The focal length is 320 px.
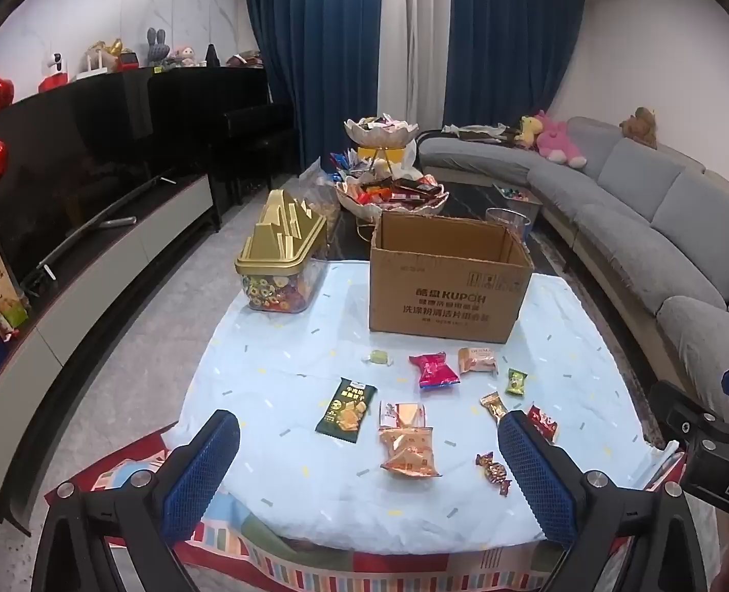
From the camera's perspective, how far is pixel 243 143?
1886mm

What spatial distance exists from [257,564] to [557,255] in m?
1.912

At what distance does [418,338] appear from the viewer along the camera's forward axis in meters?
0.499

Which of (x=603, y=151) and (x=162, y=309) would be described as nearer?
(x=162, y=309)

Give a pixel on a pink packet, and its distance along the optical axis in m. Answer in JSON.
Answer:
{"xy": [434, 371], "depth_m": 0.411}

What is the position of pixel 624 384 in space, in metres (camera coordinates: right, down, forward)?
(0.456, 0.144, 0.395)

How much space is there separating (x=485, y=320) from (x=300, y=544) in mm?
404

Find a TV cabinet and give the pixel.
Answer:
(90, 262)

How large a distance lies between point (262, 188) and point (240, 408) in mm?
2410

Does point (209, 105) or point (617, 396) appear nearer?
point (617, 396)

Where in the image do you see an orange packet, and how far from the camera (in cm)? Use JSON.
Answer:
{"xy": [407, 444], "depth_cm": 31.5}

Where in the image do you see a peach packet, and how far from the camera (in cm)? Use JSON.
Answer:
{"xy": [477, 360], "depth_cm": 42.8}

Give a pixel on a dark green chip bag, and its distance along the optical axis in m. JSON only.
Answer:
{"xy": [346, 404], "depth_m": 0.390}

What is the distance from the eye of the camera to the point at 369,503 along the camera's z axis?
29.0 cm

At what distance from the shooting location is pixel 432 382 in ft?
1.325

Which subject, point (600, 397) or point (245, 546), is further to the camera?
point (600, 397)

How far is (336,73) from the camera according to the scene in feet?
7.276

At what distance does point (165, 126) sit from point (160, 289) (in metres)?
1.008

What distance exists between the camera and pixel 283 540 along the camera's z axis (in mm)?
262

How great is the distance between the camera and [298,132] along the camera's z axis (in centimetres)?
254.8

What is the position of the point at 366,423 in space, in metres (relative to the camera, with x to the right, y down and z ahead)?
(0.002, 0.162, 0.376)

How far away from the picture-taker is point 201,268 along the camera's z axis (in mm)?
1486

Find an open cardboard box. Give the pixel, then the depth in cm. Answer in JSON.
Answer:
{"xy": [449, 293], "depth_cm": 44.1}
